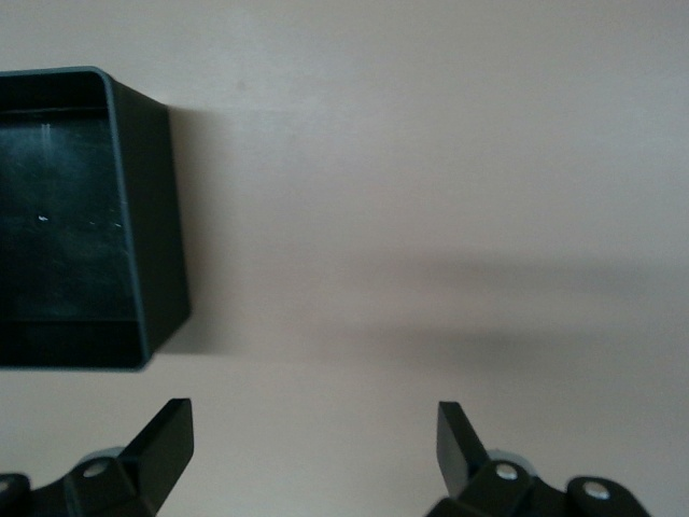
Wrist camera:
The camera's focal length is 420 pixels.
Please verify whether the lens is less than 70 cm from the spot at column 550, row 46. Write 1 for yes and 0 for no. 1
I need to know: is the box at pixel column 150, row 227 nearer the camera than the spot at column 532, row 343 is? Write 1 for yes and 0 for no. 1
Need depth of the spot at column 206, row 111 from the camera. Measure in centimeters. ~40.3 cm
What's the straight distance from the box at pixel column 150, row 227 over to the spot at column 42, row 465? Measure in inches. ~14.8 in
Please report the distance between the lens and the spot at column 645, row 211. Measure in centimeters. ~38.3 cm
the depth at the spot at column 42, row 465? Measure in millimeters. ~504 mm
